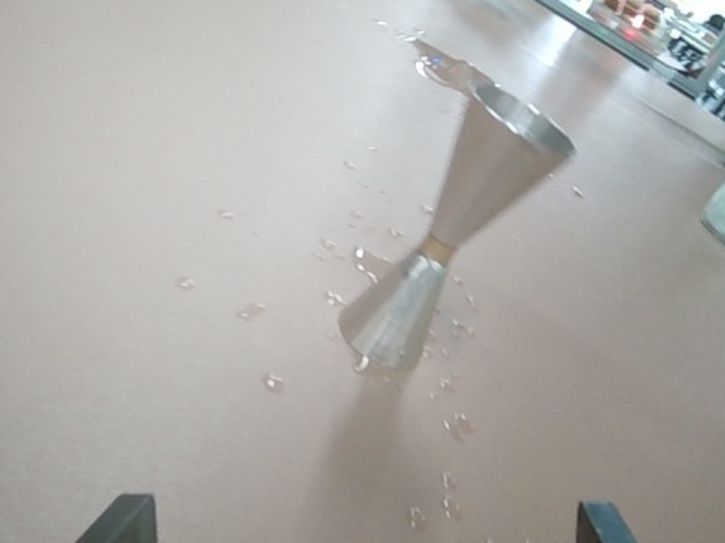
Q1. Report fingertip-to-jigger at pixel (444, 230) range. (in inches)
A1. 5.7

